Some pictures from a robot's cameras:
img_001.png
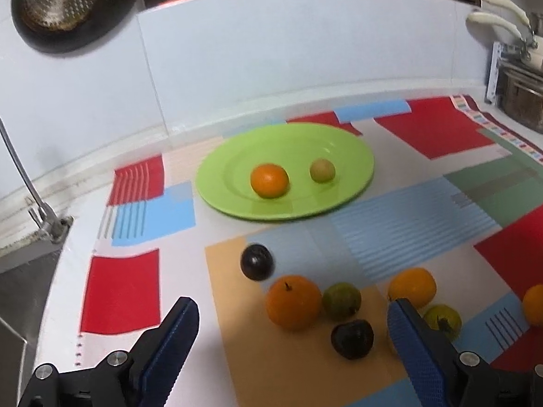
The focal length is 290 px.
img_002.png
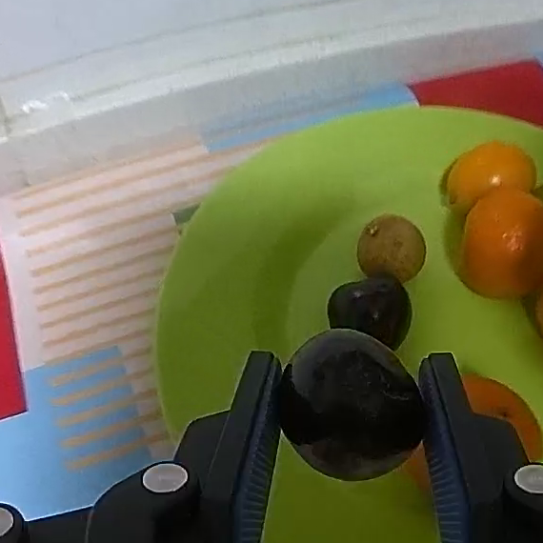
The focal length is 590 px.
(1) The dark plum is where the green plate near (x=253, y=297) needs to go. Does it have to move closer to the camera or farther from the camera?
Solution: closer
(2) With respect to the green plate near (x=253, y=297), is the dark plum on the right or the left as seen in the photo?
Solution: right
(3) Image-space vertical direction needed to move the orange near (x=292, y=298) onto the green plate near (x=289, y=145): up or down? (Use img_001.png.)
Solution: up
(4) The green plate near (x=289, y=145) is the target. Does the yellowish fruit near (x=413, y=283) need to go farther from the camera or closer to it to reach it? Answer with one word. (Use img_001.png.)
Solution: farther
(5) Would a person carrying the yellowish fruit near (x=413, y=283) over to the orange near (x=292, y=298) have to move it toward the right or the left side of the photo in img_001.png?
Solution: left
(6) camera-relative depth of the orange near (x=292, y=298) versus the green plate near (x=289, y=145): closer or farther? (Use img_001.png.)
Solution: closer
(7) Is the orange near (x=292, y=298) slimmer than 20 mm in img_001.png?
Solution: no
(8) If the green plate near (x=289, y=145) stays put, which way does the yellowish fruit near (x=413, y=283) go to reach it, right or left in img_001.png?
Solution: left
